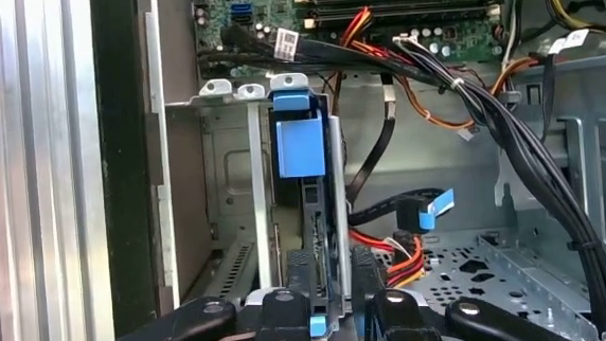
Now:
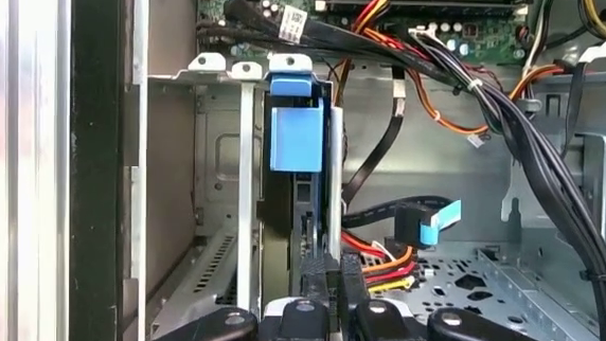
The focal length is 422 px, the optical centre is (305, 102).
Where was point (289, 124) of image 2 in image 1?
[292, 135]
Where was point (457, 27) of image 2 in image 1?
[437, 31]
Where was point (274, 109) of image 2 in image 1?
[278, 123]
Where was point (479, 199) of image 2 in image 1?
[474, 189]
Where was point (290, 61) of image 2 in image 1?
[289, 80]
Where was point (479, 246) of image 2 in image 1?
[479, 233]
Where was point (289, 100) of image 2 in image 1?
[291, 114]
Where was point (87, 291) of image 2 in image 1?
[128, 300]
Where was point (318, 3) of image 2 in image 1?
[307, 22]
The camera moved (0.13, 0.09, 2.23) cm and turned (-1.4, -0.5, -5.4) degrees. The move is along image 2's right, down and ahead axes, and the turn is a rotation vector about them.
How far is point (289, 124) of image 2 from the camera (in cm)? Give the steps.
In image 1: (292, 135)
Lens distortion: small
With the camera's turn undone = (292, 135) rotated by (1.4, 0.5, 5.4) degrees = (293, 123)
Parallax in x = 293 - 289 = 4 px, too small to triangulate
Depth by eye ~ 17.2 cm
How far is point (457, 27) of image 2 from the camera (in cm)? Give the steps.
In image 1: (437, 31)
Lens distortion: small
With the camera's turn undone = (437, 31) rotated by (1.4, 0.5, 5.4) degrees = (448, 33)
Parallax in x = 448 - 457 = -9 px, too small to triangulate
Depth by eye ~ 29.9 cm
